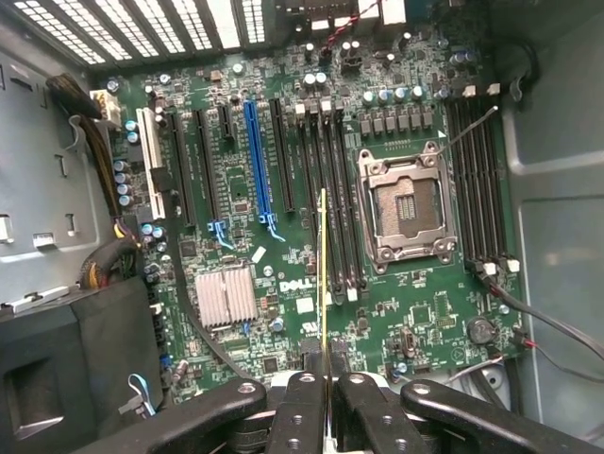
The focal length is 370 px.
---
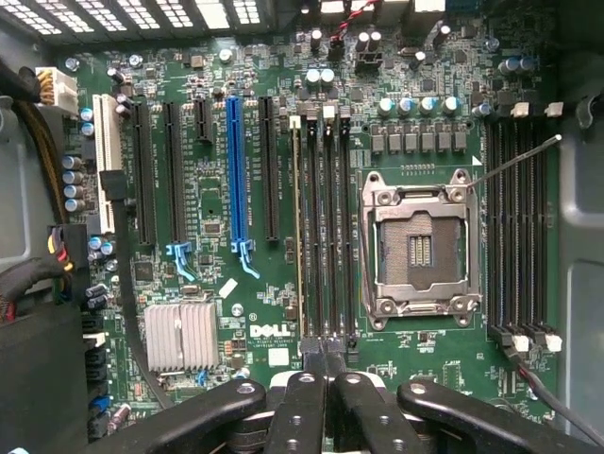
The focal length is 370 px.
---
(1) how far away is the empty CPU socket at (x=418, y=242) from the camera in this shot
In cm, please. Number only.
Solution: 23.8
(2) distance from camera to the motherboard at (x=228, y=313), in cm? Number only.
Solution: 24.6
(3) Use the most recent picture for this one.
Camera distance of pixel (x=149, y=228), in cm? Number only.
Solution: 23.6
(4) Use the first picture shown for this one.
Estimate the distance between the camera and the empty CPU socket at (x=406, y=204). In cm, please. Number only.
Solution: 30.5
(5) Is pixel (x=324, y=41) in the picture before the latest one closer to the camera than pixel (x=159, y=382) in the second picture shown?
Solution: No
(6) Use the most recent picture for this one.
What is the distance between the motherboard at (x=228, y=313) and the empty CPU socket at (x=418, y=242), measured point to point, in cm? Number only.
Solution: 13.3
